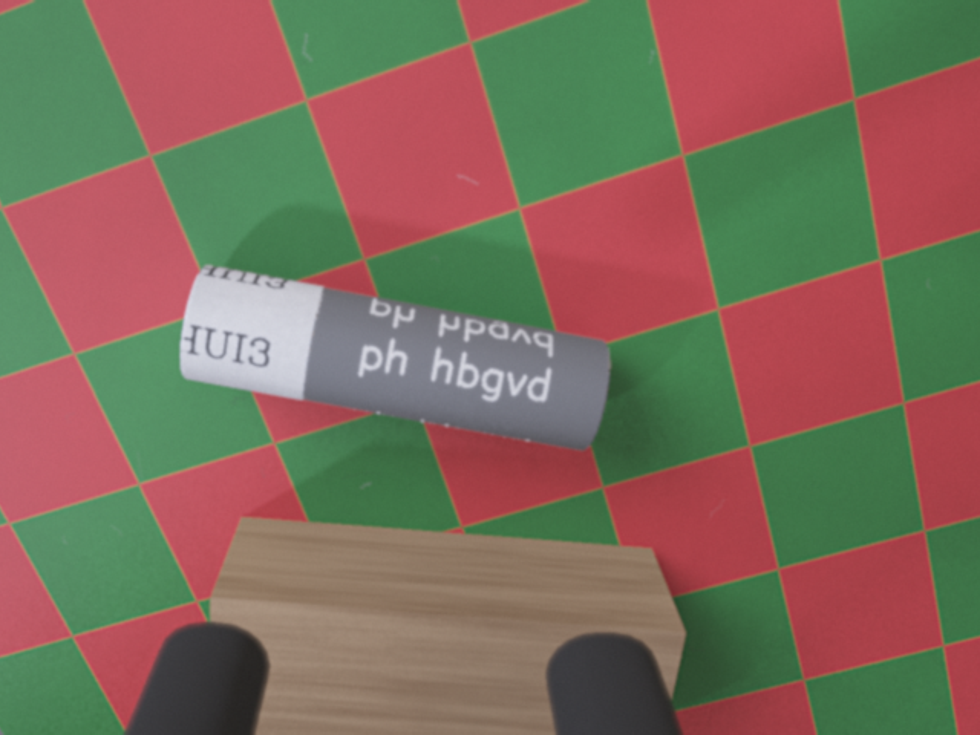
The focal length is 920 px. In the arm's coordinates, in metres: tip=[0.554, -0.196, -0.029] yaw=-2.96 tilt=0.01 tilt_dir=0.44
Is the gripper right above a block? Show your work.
Block: pixel (427, 623)
Spot straight below the gripper: (417, 437)
Error right in the image ≈ 0.003 m
Error up in the image ≈ -0.021 m
Image right, in the arm's axes = (cos(yaw), sin(yaw)) = (cos(-2.96), sin(-2.96)) = (-0.984, -0.181)
Image up, in the arm's axes = (-sin(yaw), cos(yaw)) = (0.181, -0.984)
Move = error right × image right + error up × image up = 0.003 × (-0.984, -0.181) + (-0.021) × (0.181, -0.984) = (-0.007, 0.020) m
Goal = tip + move = (0.554, -0.196) + (-0.007, 0.020) = (0.547, -0.176) m
Length of the move = √((-0.007)² + 0.020²) = 0.021 m
Lined up (within 0.02 m)? 0.021 ≥ 0.02, so no
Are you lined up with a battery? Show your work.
Battery: pixel (394, 359)
Spot straight below the gripper: (417, 437)
Error right in the image ≈ -0.004 m
Error up in the image ≈ 0.021 m
Image right, in the arm's axes = (cos(yaw), sin(yaw)) = (cos(-2.96), sin(-2.96)) = (-0.984, -0.181)
Image up, in the arm's axes = (-sin(yaw), cos(yaw)) = (0.181, -0.984)
Move = error right × image right + error up × image up = -0.004 × (-0.984, -0.181) + 0.021 × (0.181, -0.984) = (0.008, -0.020) m
Goal = tip + move = (0.554, -0.196) + (0.008, -0.020) = (0.562, -0.216) m
Length of the move = √(0.008² + (-0.020)²) = 0.022 m
Lined up (within 0.02 m)? 0.022 ≥ 0.02, so no
